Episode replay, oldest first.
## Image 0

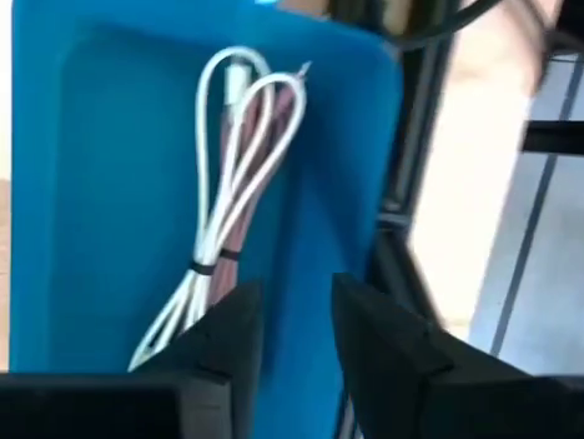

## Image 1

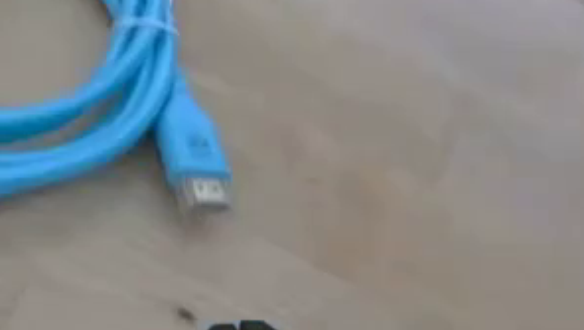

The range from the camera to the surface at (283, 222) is 21.8 cm.
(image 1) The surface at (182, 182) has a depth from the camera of 20.0 cm.
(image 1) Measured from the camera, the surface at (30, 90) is 20.9 cm away.
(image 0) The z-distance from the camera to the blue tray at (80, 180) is 17.3 cm.
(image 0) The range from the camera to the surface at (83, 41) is 16.2 cm.
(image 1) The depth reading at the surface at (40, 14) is 22.4 cm.
